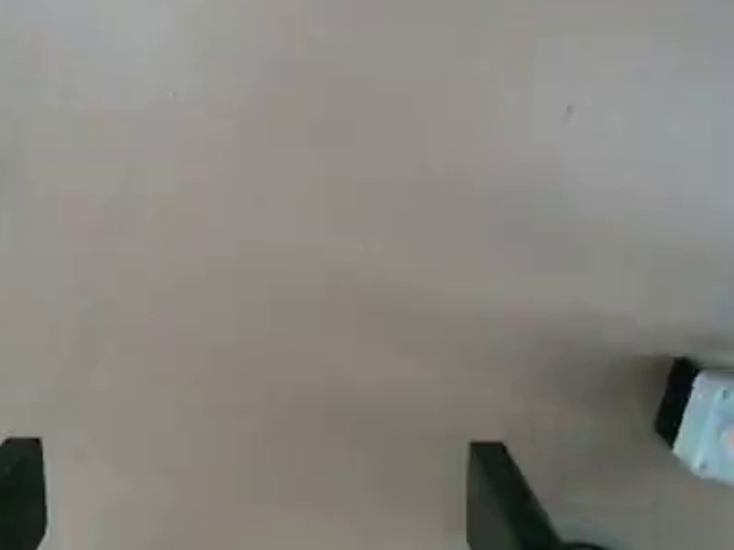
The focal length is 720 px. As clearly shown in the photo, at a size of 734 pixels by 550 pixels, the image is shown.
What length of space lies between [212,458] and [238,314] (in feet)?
0.43

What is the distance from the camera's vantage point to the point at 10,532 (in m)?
0.13

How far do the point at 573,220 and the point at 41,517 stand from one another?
0.52m

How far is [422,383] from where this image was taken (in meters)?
0.62

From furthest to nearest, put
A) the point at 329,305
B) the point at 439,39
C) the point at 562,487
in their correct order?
the point at 562,487, the point at 329,305, the point at 439,39

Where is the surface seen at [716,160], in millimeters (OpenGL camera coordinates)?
(274, 91, -588)

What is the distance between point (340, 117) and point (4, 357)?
34.4 centimetres

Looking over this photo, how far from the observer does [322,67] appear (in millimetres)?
547

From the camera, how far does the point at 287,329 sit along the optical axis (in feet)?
1.96

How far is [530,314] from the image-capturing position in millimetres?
609

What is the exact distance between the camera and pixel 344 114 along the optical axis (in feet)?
1.83

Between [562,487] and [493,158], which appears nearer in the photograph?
[493,158]

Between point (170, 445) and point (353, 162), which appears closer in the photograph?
point (353, 162)

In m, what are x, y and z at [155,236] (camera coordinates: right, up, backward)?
(-0.171, 0.031, -0.570)

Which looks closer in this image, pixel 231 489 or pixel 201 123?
pixel 201 123

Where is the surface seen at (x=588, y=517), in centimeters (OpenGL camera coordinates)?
(18.9, -20.8, -65.8)

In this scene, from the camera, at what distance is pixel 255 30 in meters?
0.54

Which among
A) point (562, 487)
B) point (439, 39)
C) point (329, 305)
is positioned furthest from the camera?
point (562, 487)

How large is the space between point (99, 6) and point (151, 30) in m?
0.04

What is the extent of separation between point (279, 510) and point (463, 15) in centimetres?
43.8

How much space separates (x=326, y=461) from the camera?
62.9 centimetres

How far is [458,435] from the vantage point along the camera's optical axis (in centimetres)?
63.1

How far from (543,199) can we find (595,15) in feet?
0.48
